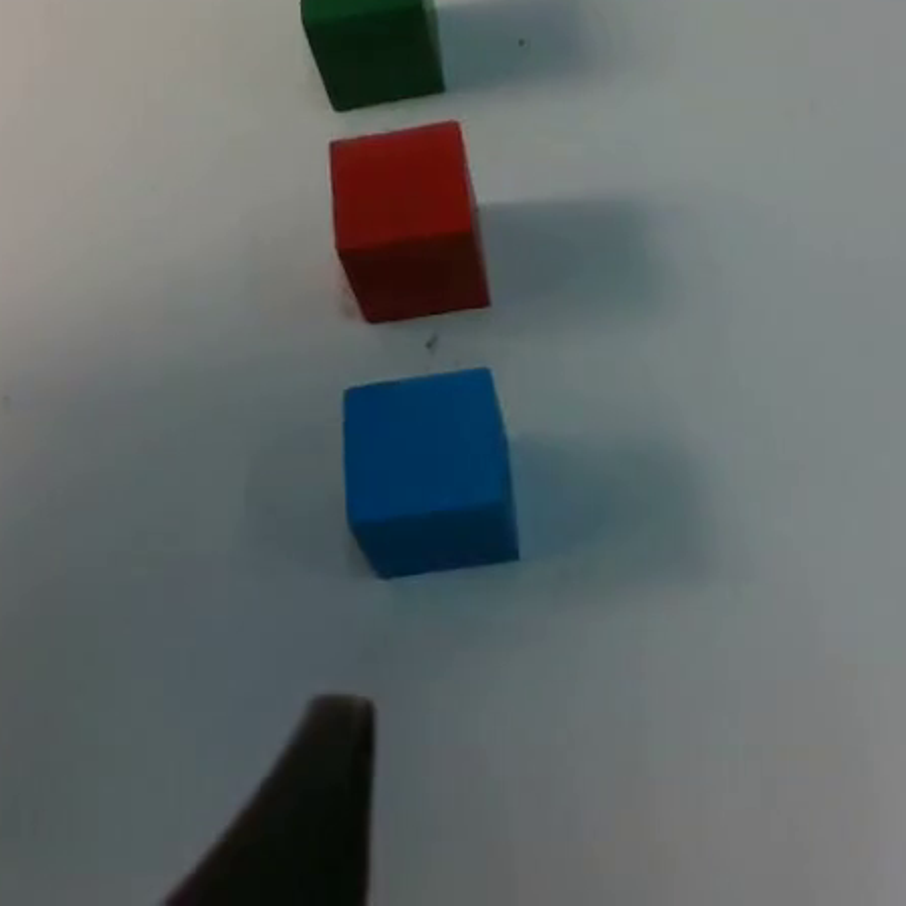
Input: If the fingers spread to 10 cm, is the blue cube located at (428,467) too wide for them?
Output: No.
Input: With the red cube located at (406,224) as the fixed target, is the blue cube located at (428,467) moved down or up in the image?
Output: up
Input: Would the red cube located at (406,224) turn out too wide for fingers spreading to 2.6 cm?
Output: Yes.
